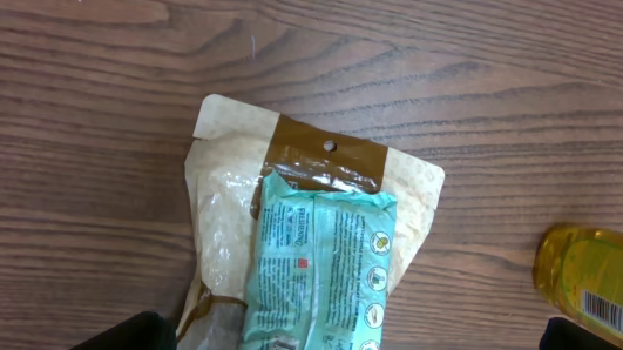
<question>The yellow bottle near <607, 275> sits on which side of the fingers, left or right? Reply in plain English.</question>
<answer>The yellow bottle near <607, 275> lies to the gripper's right.</answer>
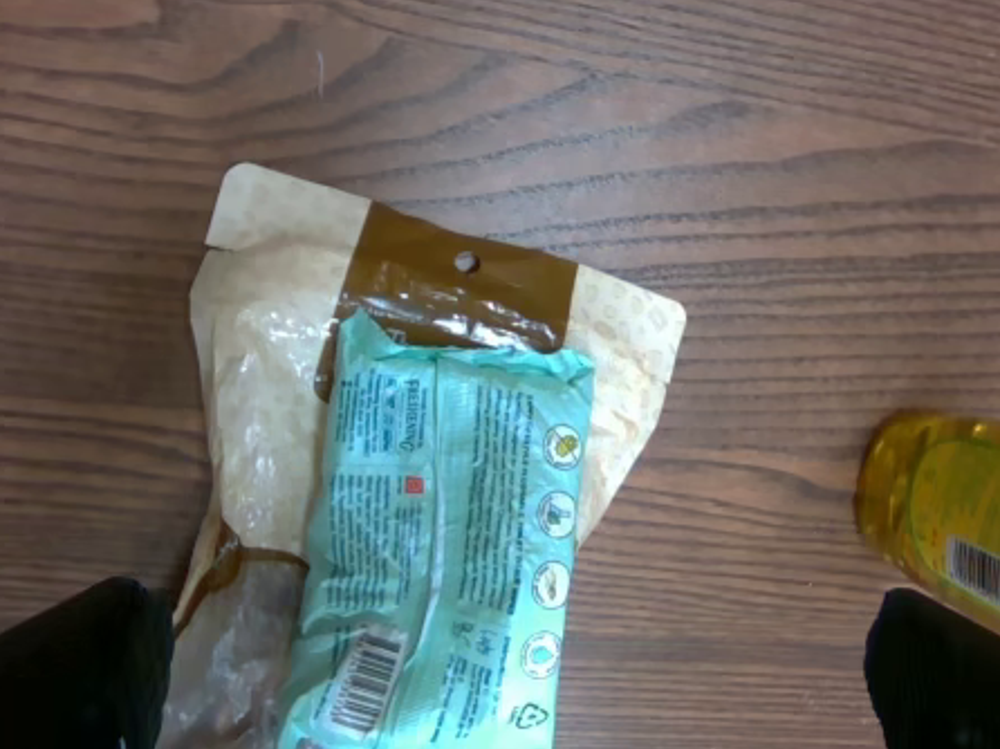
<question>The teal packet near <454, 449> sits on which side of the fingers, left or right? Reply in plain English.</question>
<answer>The teal packet near <454, 449> lies to the gripper's left.</answer>
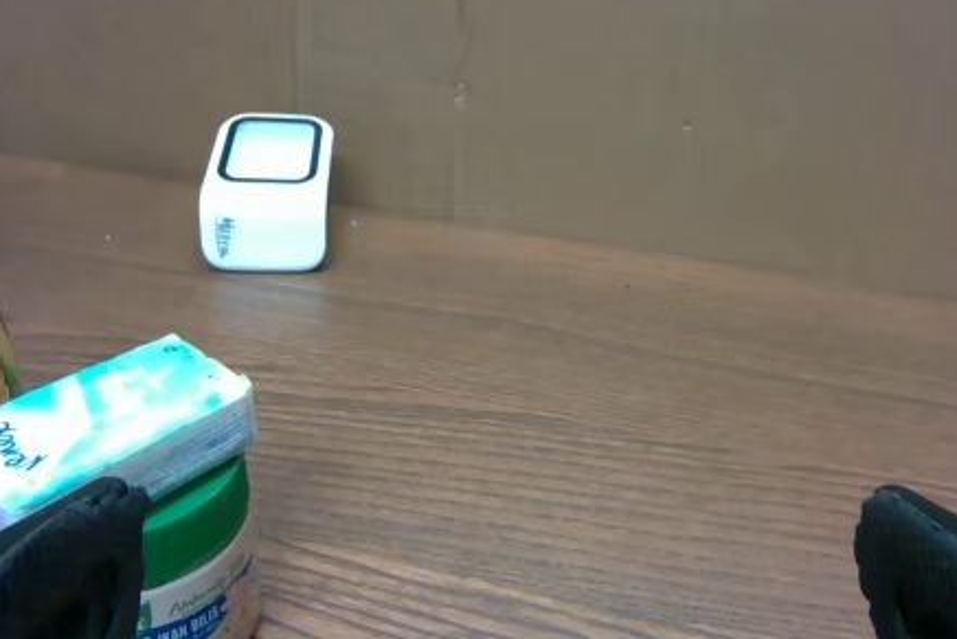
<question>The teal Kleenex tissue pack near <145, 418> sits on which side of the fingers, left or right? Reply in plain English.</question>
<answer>The teal Kleenex tissue pack near <145, 418> lies to the gripper's left.</answer>
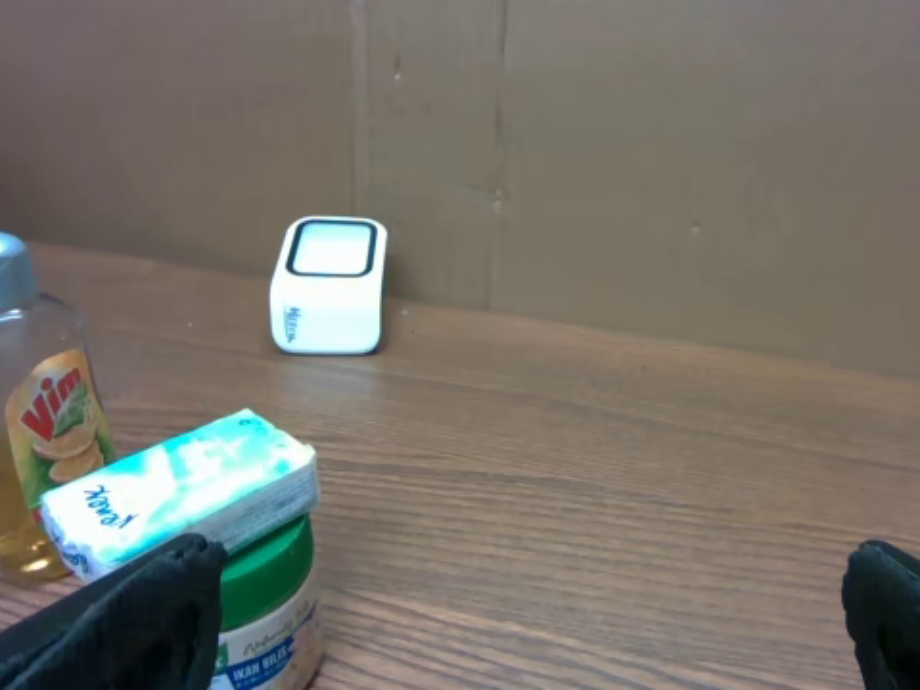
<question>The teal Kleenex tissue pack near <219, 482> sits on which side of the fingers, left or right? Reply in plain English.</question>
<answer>The teal Kleenex tissue pack near <219, 482> lies to the gripper's left.</answer>
